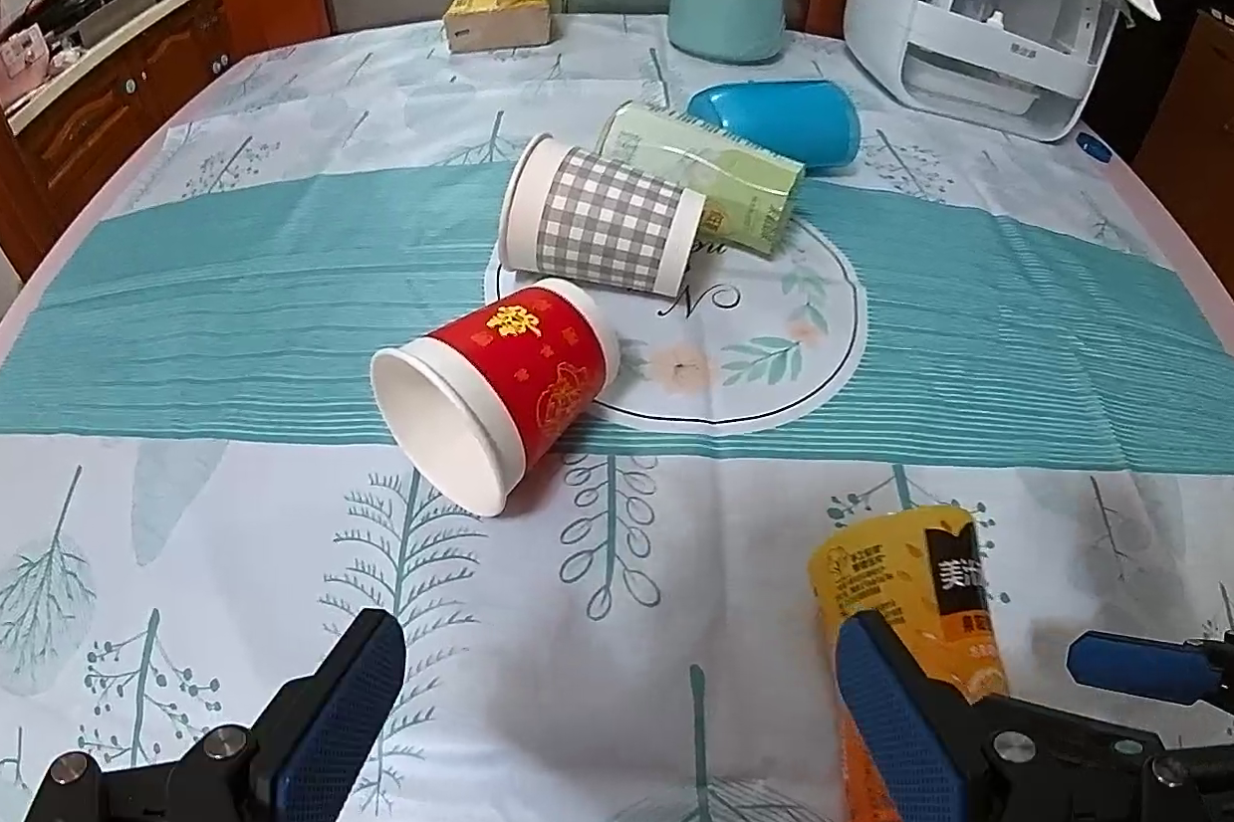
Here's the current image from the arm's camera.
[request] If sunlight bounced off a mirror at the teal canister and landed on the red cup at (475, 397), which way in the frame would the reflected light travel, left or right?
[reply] left
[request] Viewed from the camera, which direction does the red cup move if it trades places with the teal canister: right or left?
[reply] right
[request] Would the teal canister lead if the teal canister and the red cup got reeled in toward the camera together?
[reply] no
